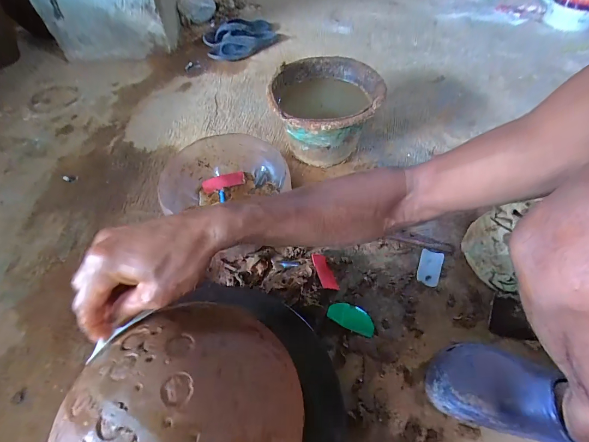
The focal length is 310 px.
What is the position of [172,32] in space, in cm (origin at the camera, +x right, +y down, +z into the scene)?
(-46.3, -71.2, 115.7)

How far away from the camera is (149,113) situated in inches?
34.01

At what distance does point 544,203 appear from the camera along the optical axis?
19.2 cm

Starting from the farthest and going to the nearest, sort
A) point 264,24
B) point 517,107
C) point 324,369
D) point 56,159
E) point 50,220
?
point 264,24 → point 517,107 → point 56,159 → point 50,220 → point 324,369

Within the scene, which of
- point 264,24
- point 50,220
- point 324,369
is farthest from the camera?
point 264,24

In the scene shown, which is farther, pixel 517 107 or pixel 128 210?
pixel 517 107

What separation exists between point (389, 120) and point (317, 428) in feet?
2.222

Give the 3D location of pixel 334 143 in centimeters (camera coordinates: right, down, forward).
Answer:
(8.6, -16.6, 65.3)

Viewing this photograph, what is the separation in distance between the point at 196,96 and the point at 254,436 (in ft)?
3.088

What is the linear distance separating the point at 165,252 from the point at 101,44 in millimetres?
1140

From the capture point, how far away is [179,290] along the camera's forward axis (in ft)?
0.831

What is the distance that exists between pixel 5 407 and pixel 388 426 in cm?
57.2

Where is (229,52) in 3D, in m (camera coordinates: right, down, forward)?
(-0.237, -0.620, 1.125)

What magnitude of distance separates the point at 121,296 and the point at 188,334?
0.067 m

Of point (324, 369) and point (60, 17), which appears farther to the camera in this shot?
point (60, 17)

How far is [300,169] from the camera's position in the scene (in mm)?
742

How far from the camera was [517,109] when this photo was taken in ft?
2.888

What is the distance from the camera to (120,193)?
716mm

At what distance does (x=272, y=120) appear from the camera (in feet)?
2.950

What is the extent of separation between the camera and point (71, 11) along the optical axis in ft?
3.125

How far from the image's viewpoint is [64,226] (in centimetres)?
65.4

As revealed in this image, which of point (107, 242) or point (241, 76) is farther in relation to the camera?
point (241, 76)

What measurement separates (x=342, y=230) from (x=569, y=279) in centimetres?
18.8
